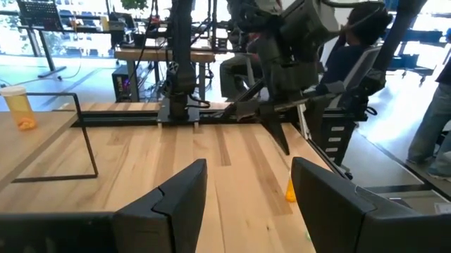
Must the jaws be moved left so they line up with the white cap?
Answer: yes
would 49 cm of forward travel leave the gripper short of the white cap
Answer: no
